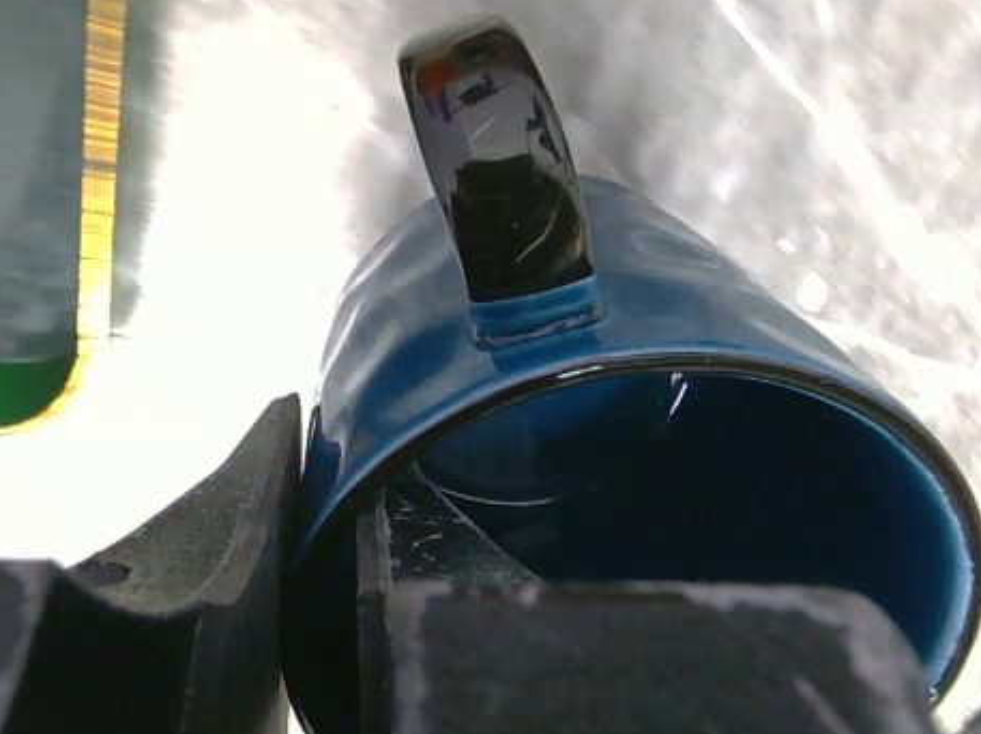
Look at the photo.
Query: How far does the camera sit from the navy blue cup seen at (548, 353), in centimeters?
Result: 9.6
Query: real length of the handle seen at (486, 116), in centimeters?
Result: 3.2
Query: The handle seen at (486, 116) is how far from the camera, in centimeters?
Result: 9.3
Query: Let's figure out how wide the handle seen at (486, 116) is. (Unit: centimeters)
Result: 1.5
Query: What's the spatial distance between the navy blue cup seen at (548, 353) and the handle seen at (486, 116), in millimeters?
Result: 27
